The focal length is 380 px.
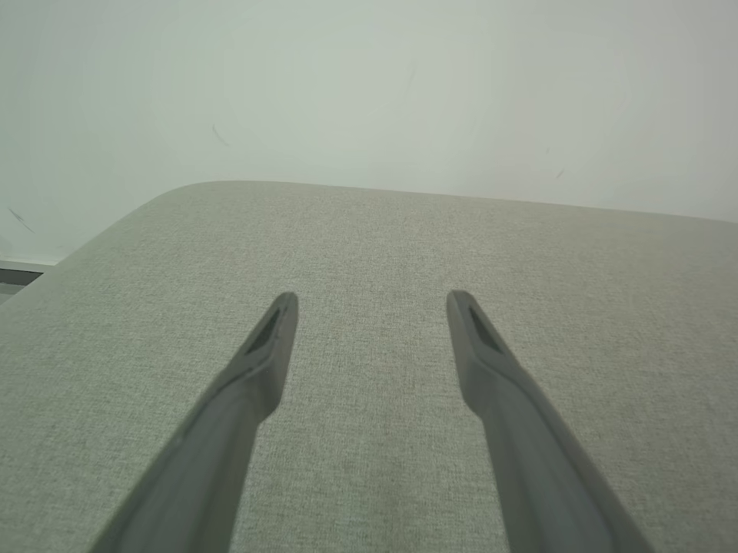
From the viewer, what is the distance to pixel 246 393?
7.6 cm

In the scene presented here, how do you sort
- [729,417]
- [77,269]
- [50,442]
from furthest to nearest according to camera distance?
[77,269]
[729,417]
[50,442]

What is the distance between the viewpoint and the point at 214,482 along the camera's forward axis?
0.196 feet

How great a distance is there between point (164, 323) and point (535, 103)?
59.8 centimetres

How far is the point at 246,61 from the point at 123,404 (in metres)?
0.552

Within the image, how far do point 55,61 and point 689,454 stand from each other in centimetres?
90.5

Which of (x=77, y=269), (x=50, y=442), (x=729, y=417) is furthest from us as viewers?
(x=77, y=269)

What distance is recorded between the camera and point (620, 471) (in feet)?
0.593

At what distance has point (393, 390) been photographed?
0.213m

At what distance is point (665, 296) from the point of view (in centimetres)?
29.1

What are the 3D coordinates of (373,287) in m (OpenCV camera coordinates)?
(0.003, 0.008, 0.283)

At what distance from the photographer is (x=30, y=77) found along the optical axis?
1.958 feet

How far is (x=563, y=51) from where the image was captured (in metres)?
0.543

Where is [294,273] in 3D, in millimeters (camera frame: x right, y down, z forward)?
(-60, -2, 297)

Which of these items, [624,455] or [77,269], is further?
[77,269]

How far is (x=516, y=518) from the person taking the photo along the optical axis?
0.201ft

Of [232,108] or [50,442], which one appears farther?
[232,108]

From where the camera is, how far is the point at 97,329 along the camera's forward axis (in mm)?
249

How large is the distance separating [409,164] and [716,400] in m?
0.522

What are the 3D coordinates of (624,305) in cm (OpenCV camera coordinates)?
(19.4, 2.2, 27.8)

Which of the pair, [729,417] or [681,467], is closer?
[681,467]

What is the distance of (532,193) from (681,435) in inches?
20.42

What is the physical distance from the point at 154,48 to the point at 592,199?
0.757 meters
